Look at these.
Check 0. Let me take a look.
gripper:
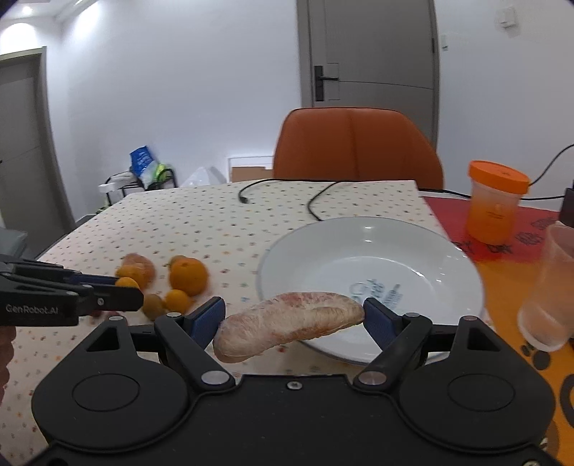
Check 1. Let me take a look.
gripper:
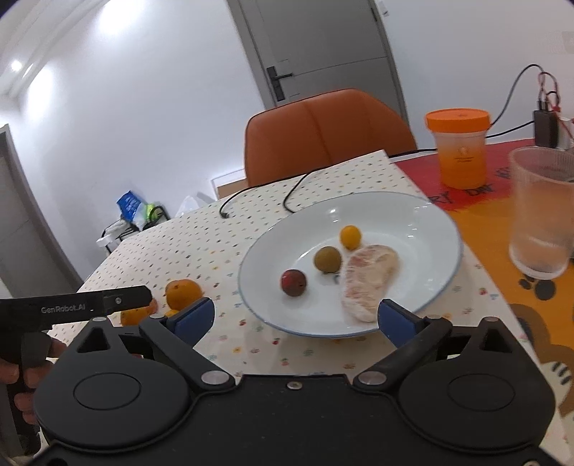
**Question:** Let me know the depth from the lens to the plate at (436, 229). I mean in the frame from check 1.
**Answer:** It's roughly 9.0 in from the lens.

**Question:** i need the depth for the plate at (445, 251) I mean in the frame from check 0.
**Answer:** 10.0 in or so.

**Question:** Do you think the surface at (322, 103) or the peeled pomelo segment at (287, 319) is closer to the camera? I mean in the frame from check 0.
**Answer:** The peeled pomelo segment at (287, 319) is closest.

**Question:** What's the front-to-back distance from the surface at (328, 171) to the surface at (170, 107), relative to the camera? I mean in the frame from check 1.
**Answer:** It's 40.3 in deeper.

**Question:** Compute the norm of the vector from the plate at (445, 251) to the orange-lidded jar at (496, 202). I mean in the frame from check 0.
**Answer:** It comes to 5.5 in.

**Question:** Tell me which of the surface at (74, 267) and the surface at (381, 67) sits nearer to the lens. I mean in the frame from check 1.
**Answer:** That would be the surface at (381, 67).

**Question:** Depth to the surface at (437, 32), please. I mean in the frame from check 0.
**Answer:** 44.9 in or so.

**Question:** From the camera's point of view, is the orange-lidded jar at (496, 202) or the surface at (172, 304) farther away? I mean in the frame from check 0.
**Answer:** The orange-lidded jar at (496, 202), it's more distant.

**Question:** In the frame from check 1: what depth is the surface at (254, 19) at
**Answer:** 49.3 in or so.

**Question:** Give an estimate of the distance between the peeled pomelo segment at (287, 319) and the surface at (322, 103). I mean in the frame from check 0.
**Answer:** Around 65.7 in.

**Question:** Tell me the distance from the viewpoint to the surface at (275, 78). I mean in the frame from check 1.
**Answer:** Somewhere near 57.8 in.

